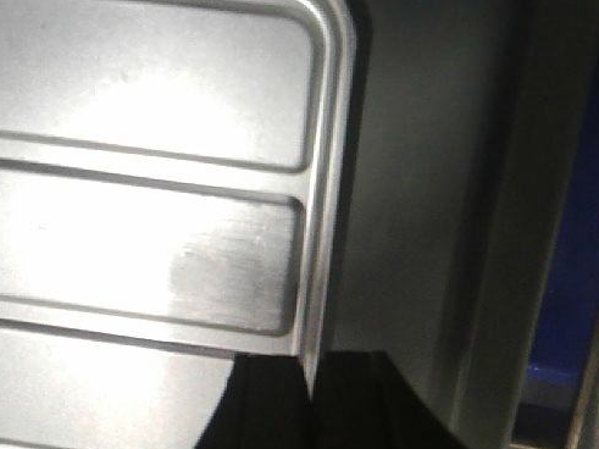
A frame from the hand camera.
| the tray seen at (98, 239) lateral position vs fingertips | 2 inches to the left |
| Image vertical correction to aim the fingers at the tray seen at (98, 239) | up |
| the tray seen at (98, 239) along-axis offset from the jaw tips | 2 inches |
